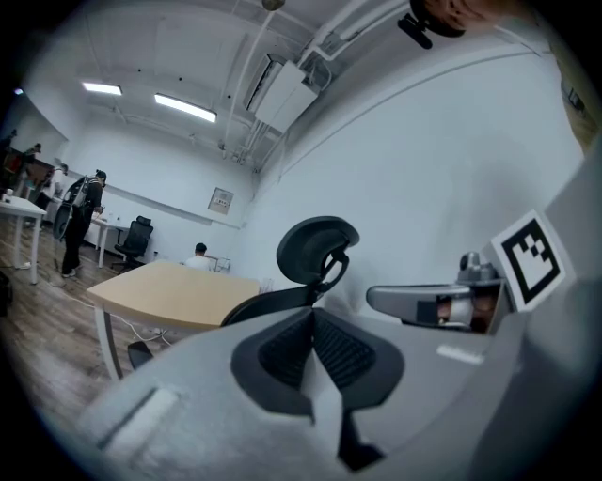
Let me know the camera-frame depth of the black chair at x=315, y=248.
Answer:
About 0.34 metres.
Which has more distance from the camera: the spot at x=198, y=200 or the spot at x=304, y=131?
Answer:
The spot at x=198, y=200.
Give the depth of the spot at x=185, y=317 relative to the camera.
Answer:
About 0.44 metres.
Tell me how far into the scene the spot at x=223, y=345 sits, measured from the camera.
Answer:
About 0.05 metres.
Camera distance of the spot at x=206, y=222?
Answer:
About 3.06 metres.
